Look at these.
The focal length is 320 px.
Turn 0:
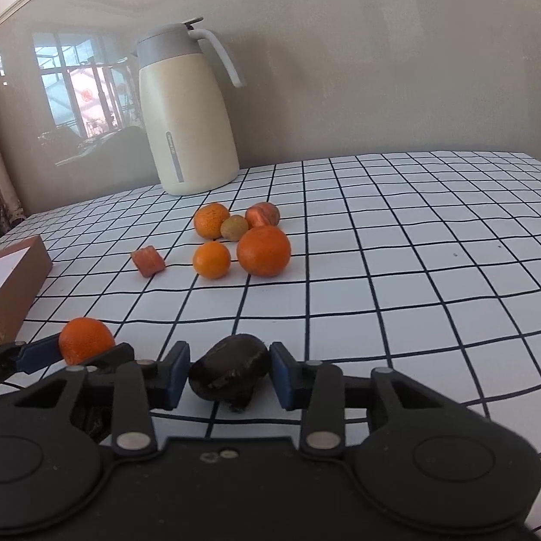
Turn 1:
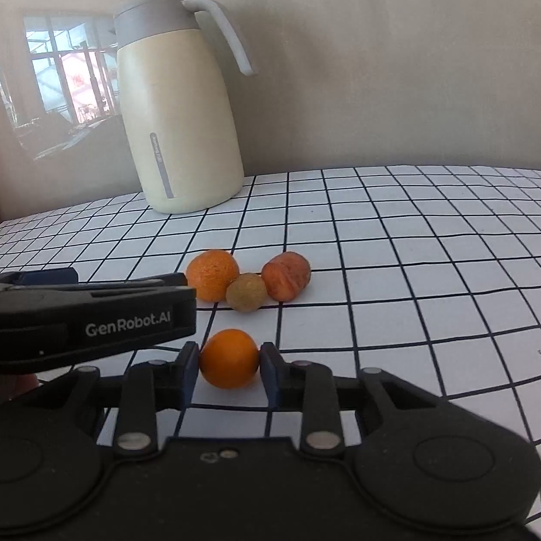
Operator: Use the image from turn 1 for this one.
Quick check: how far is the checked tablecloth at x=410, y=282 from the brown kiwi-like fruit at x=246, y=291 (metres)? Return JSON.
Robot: {"answer_m": 0.118}
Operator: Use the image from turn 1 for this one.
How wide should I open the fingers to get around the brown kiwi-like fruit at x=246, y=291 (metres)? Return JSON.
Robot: {"answer_m": 0.027}
